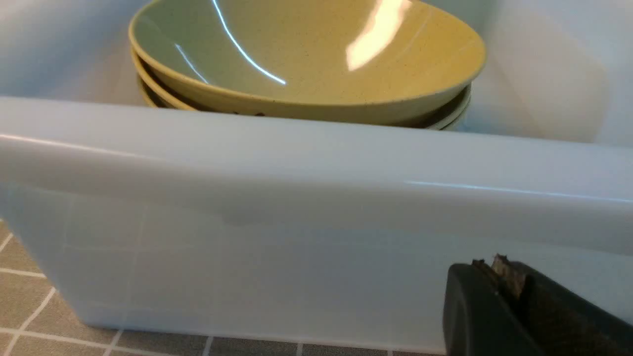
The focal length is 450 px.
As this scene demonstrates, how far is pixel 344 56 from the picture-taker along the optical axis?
391 mm

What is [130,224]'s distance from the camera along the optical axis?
171 mm

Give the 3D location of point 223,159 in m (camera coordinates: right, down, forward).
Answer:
(-0.028, -0.007, 0.130)

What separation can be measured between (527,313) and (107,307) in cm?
20.5

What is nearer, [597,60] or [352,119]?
[352,119]

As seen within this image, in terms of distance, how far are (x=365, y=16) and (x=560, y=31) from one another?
20.2cm

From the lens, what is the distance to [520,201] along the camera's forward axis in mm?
129

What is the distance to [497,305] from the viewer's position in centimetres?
9.2

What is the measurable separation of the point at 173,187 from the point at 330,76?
0.911 feet

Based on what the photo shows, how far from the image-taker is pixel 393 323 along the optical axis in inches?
8.49

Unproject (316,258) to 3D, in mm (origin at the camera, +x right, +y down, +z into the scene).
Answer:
(-1, 30, 179)

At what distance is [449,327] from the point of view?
0.372 feet

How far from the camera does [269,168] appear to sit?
130 mm

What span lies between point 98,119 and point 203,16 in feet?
0.776

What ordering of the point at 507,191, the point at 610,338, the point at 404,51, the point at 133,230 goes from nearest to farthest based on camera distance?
the point at 610,338 → the point at 507,191 → the point at 133,230 → the point at 404,51

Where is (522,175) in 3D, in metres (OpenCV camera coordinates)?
(0.061, -0.002, 0.134)

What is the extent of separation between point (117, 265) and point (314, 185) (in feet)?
0.372

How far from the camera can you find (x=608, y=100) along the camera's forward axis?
0.358 metres

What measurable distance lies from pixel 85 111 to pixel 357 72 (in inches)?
10.84

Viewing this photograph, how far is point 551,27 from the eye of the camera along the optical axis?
1.499 ft

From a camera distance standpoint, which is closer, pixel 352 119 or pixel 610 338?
pixel 610 338

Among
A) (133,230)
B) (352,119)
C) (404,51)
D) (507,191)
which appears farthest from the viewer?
(404,51)
